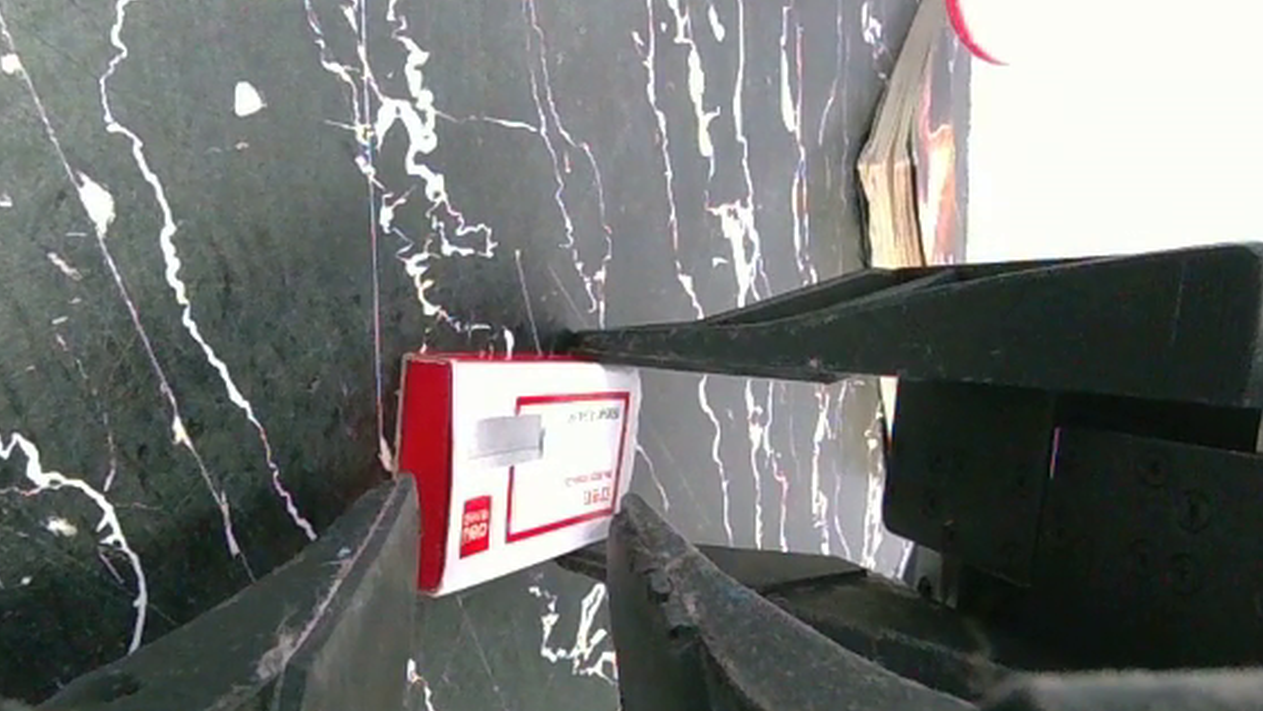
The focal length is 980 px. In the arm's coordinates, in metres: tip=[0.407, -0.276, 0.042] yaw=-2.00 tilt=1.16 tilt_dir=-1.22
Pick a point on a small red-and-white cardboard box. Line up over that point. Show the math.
Small red-and-white cardboard box: at (514, 424)
Spot straight below the gripper: (381, 481)
Error right in the picture ≈ 0.024 m
Error up in the picture ≈ 0.007 m
Picture right, in the arm's axes = (cos(yaw), sin(yaw)) = (cos(-2.00), sin(-2.00)) = (-0.416, -0.909)
Picture up, in the arm's axes = (-sin(yaw), cos(yaw)) = (0.909, -0.416)
Move = error right · picture right + error up · picture up = 0.024 · (-0.416, -0.909) + 0.007 · (0.909, -0.416) = (-0.004, -0.025) m
Target = tip + move = (0.407, -0.276) + (-0.004, -0.025) = (0.403, -0.301) m
Distance to move = √((-0.004)² + (-0.025)²) = 0.025 m
Lined up before the move (within 0.02 m)? 0.025 ≥ 0.02, so no
